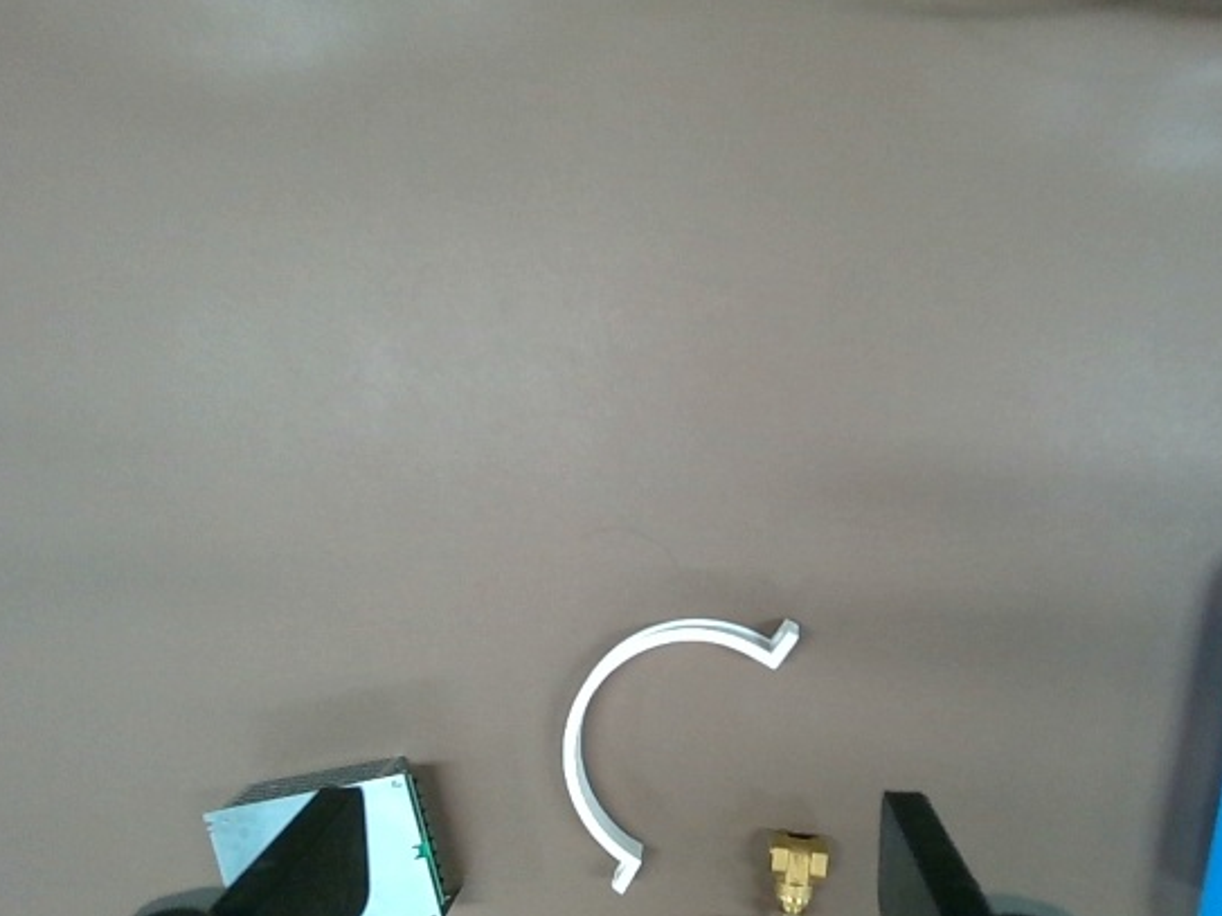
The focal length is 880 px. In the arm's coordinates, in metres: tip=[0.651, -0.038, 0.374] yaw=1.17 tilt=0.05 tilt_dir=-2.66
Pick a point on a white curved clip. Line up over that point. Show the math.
White curved clip: pixel (719, 633)
Going straight down, the gripper lands at: (684, 573)
Error right in the image ≈ 0.021 m
Error up in the image ≈ -0.034 m
Image right, in the arm's axes = (cos(yaw), sin(yaw)) = (cos(1.17), sin(1.17)) = (0.390, 0.921)
Image up, in the arm's axes = (-sin(yaw), cos(yaw)) = (-0.921, 0.390)
Move = error right × image right + error up × image up = 0.021 × (0.390, 0.921) + (-0.034) × (-0.921, 0.390) = (0.040, 0.006) m
New position = tip + move = (0.651, -0.038) + (0.040, 0.006) = (0.691, -0.032) m
Distance to move = √(0.040² + 0.006²) = 0.040 m
Already lined up (within 0.02 m)? 0.040 ≥ 0.02, so no
